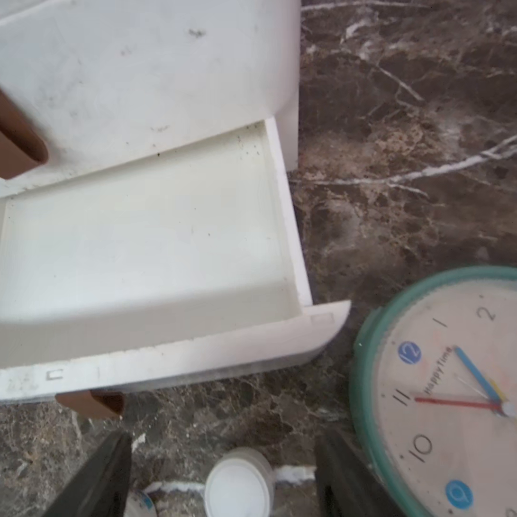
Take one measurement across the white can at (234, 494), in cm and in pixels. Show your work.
Actual size ≈ 3.4 cm
Endpoints: (204, 493), (273, 496)
Size in pixels = √((273 − 204)² + (496 − 493)²) = 69 px
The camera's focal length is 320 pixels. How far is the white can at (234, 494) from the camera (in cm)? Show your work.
Depth = focal length × actual size / size in pixels = 320 × 3.4 / 69 = 15.8 cm
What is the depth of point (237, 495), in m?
0.15
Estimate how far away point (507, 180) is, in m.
0.20
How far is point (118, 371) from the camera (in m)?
0.14
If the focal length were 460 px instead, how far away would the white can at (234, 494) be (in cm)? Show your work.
Depth = focal length × actual size / size in pixels = 460 × 3.4 / 69 = 22.7 cm
